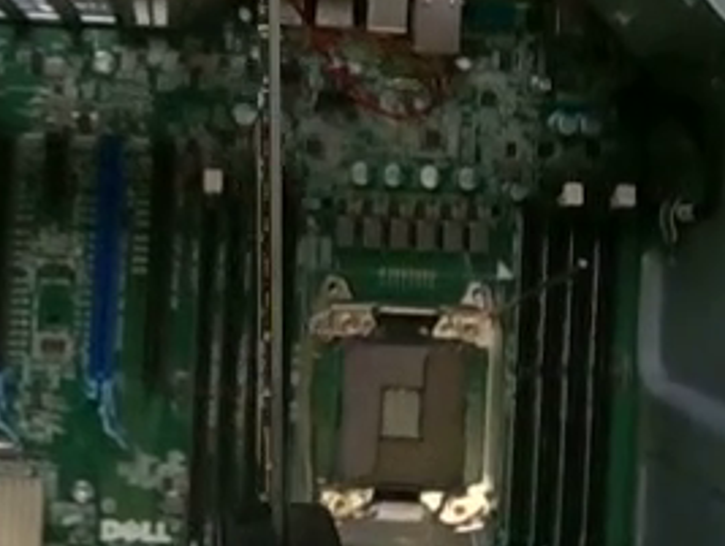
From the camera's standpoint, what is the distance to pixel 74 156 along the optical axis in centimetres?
39.9

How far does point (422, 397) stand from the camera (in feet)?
1.416

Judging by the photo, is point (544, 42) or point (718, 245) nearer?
point (718, 245)

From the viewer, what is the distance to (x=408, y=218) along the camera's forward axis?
423 mm

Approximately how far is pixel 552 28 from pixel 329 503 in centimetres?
20.0

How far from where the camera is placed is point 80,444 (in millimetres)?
411

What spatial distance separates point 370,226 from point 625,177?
10.4cm

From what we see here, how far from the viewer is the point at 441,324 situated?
430 millimetres

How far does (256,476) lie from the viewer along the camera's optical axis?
16.63 inches

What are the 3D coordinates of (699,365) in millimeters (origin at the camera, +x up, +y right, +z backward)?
(-31, 117, -406)

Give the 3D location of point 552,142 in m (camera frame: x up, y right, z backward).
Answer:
(0.052, 0.073, -0.432)

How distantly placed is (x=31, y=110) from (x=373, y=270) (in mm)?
146

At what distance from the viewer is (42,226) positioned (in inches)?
15.75

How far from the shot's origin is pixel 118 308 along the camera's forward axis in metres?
0.407

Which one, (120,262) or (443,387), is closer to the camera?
(120,262)

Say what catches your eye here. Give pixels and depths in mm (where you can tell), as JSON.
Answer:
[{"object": "motherboard", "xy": [411, 177], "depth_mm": 423}, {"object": "ram", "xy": [264, 234]}]

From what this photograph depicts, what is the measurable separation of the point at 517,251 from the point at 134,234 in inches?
5.87
